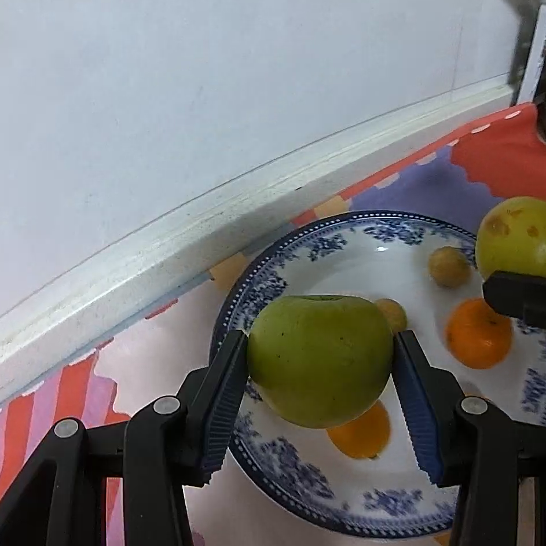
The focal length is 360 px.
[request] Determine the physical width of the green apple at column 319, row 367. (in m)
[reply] Something like 0.046m.
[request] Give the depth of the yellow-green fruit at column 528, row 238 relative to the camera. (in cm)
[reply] The camera is 12.4cm from the yellow-green fruit at column 528, row 238.
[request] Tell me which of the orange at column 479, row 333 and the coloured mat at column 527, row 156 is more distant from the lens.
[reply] That would be the coloured mat.
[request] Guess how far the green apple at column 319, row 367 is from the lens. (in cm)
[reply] Roughly 9.9cm.
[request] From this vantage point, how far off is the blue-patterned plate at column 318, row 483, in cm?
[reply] It's roughly 15.2cm from the lens.
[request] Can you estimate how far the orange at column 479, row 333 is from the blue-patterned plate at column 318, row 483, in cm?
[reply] My estimate is 11.8cm.
